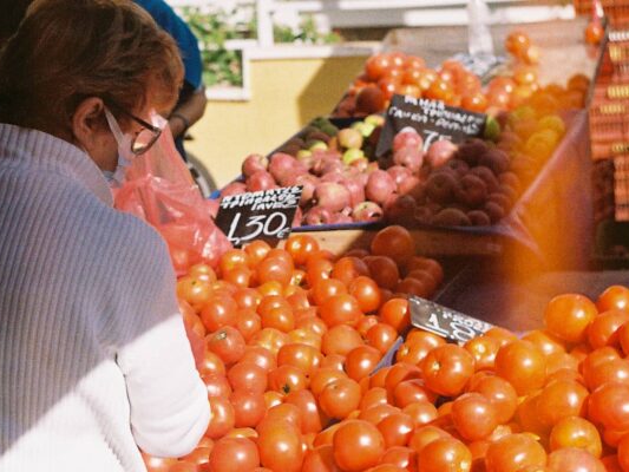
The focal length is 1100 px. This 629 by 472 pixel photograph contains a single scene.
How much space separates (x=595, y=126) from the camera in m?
6.39

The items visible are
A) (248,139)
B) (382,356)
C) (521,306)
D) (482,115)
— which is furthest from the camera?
(248,139)

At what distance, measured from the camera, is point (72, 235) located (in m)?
1.68

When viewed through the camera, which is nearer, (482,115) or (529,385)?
(529,385)

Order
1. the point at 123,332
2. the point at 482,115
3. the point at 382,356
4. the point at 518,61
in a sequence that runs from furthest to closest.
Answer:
1. the point at 518,61
2. the point at 482,115
3. the point at 382,356
4. the point at 123,332

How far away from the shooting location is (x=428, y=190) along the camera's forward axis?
469cm

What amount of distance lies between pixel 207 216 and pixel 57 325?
2285mm

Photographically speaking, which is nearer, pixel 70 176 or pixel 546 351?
pixel 70 176

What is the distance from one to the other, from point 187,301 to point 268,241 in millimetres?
747

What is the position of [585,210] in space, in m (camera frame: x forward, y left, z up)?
(5.67, -1.39, 0.13)

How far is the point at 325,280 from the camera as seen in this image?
370 centimetres

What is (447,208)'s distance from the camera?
4.50 metres

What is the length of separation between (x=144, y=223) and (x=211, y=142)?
24.5ft

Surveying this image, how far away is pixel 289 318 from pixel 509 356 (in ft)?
3.41

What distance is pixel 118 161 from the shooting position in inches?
78.7

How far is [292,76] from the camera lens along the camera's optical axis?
893 cm

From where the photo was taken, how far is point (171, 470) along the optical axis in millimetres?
2504

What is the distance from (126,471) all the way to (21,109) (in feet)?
2.09

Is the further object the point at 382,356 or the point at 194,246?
the point at 194,246

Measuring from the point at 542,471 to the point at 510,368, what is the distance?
0.53 metres

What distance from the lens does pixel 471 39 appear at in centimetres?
706

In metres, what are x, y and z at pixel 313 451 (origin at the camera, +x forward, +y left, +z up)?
(2.53, 0.00, -0.49)

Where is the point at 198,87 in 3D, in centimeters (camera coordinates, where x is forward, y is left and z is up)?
(516, 54, 69)
